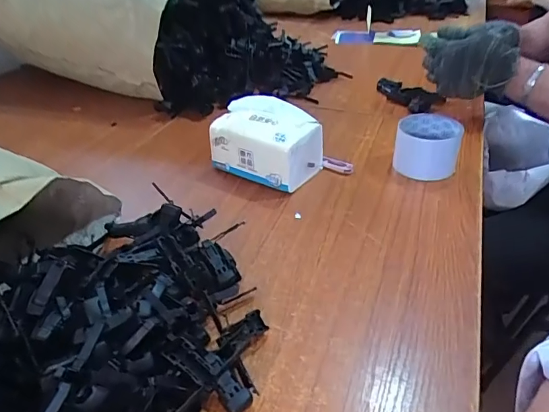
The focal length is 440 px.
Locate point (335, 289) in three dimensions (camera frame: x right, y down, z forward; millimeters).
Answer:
(61, 83, 439)

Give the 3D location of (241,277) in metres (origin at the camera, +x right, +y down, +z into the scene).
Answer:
(-0.033, 0.072, 0.444)

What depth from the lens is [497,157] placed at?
873 millimetres

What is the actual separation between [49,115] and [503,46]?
0.745m

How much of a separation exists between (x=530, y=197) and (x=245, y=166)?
477mm

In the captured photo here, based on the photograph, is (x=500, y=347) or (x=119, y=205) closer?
(x=119, y=205)

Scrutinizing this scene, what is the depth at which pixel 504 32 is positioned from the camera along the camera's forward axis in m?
0.694

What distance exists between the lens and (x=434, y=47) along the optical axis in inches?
27.44

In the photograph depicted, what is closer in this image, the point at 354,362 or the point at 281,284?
the point at 354,362

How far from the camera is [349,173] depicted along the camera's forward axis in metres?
0.612

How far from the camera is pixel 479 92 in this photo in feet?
2.266

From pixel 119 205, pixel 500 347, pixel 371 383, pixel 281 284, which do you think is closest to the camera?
pixel 371 383

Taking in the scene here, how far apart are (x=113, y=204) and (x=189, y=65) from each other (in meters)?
0.349

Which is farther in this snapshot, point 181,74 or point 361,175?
point 181,74

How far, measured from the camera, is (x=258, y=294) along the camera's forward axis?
1.421 feet

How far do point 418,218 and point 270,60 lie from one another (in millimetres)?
555

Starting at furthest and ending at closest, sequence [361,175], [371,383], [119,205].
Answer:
1. [361,175]
2. [119,205]
3. [371,383]

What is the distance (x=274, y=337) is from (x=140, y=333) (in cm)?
12.1

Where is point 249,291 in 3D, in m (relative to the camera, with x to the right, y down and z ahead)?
(-0.024, 0.083, 0.431)

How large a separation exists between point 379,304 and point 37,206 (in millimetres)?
385

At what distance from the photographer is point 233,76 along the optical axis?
0.838 m

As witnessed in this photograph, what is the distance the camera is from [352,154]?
0.690 meters

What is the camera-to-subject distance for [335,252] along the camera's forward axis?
481 millimetres
